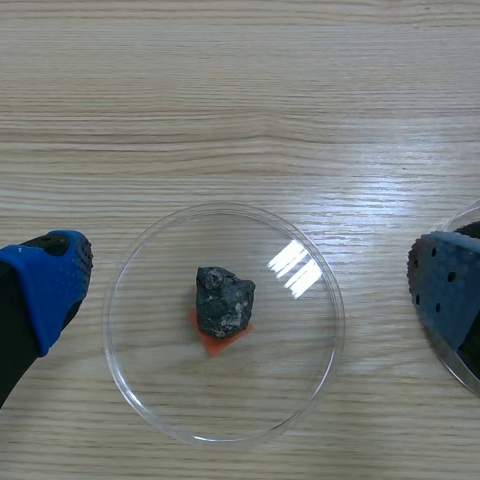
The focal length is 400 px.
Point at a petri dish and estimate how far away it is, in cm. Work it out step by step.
Pixel: (242, 395)
Opposite edges: (223, 204), (223, 445)
Size in the image = 445 - 204 = 241 px
Real size ~ 9.9 cm
Distance from the camera = focal length * real size / size in the image = 400 * 9.9 / 241 = 16.4 cm
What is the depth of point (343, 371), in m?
0.156
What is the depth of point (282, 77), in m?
0.198
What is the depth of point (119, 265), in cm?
17.1
